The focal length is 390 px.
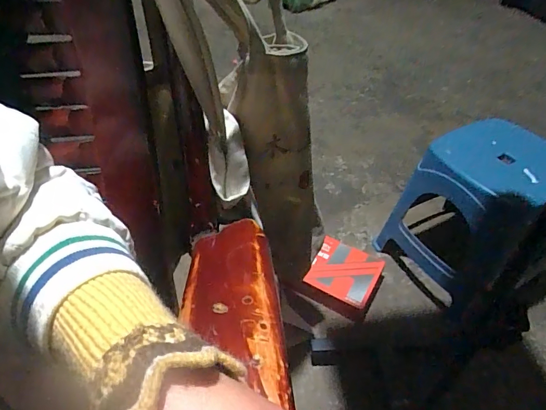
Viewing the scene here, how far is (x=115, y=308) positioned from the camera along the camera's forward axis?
0.632 feet

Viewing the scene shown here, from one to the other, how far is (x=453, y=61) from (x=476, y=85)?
0.239 m

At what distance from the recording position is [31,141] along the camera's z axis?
0.245 m

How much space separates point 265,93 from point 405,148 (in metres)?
1.004

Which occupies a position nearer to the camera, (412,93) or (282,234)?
(282,234)

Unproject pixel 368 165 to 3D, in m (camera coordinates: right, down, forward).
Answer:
(0.314, -0.131, 1.301)

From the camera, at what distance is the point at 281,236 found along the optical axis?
2.134 feet

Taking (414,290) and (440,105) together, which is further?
(440,105)

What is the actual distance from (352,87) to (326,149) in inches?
19.79

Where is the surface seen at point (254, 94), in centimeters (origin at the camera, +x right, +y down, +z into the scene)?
(-2.2, -13.0, 46.4)

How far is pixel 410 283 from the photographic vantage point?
96.4cm

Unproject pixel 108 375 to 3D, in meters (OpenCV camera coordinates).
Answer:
(-0.069, 0.072, 0.166)

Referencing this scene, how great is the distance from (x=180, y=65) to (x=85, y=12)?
10.9cm

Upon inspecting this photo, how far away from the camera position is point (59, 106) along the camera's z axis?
40.8 centimetres

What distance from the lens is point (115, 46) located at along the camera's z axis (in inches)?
16.59

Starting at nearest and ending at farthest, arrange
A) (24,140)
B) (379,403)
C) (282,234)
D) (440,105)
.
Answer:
(24,140), (282,234), (379,403), (440,105)

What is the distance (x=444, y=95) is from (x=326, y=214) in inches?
34.46

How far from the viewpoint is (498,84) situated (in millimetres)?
1617

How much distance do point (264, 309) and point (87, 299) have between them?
14.7cm

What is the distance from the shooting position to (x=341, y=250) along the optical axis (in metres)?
0.967

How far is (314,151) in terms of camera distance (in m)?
1.359

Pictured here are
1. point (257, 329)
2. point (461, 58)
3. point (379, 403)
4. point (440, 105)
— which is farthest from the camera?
point (461, 58)
